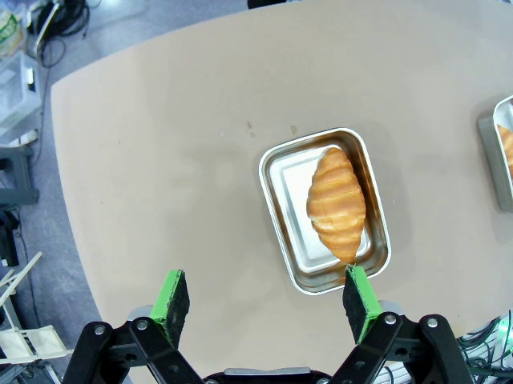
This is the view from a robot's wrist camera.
Tell me if the bread located at (335, 204) would slide into a 5 centimetres opening without touching the sides. Answer yes or no.
no

How long is the bread located at (335, 204), as best you can tell? A rough figure will do. Spell it out.
fourteen centimetres

The bread located at (335, 204) is how far from the container located at (287, 167)? A rough figure will do. Spell it out.
eight centimetres

Depth to the container located at (287, 167), please. A rough figure will do. Spell it out.
thirty-seven centimetres

Checking: how far is the bread located at (335, 204) from my camera right now? A rough figure will do. Spell it out.
thirty-three centimetres

